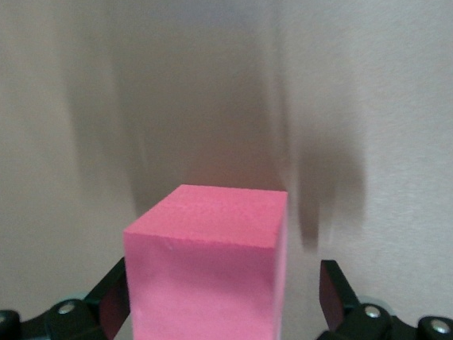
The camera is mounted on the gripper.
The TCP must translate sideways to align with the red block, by 0.5cm left.
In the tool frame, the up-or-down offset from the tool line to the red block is 3.3cm up.
